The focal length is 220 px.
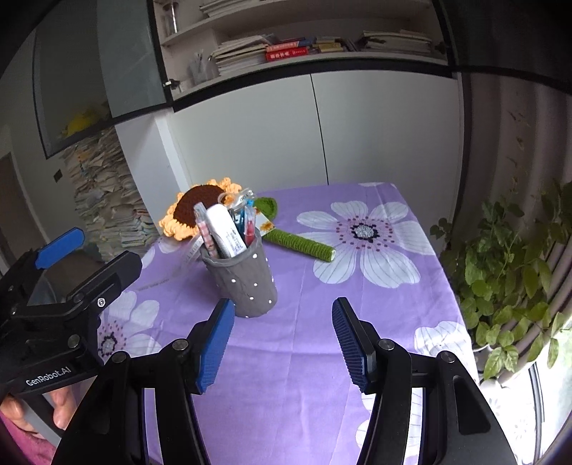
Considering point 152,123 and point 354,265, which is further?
point 152,123

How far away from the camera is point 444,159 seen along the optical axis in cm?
60.2

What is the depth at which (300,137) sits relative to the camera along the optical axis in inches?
25.90

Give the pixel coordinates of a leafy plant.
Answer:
(508, 279)

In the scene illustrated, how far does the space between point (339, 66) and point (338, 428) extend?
0.815 m

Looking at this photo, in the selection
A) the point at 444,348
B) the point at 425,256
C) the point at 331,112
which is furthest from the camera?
the point at 331,112

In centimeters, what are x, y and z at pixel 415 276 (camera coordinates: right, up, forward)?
(18.0, -4.4, 26.2)

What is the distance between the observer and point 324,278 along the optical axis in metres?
0.298

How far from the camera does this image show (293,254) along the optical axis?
1.155 ft

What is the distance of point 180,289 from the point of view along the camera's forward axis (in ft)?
1.087

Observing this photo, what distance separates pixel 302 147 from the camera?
2.224 feet

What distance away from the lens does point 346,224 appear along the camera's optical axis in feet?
1.267

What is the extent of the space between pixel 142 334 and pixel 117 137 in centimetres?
95.5

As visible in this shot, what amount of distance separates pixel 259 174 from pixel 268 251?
475mm

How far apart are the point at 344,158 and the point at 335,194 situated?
268mm

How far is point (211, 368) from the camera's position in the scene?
0.075 meters

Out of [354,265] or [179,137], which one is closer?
[354,265]

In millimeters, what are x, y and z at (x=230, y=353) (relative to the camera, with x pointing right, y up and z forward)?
(-63, -127, 229)
